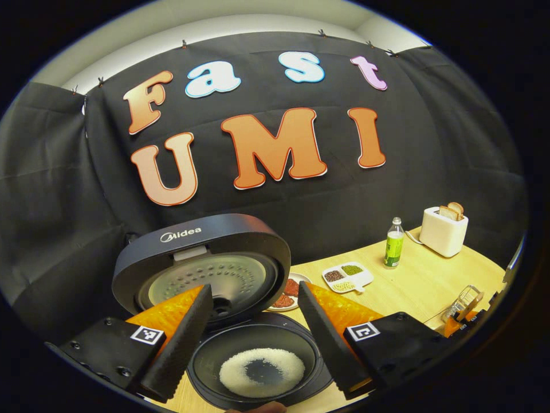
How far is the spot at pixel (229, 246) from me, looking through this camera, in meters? Roughly 0.158 meters.
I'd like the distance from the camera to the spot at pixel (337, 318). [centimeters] Roughly 8.5 centimeters.
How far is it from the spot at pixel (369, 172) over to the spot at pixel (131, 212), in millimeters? Roughly 1109 millimeters.
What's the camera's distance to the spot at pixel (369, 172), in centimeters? Roughly 66.3 centimeters.
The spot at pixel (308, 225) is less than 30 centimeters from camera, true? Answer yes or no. No.
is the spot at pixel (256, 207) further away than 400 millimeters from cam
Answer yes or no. Yes.
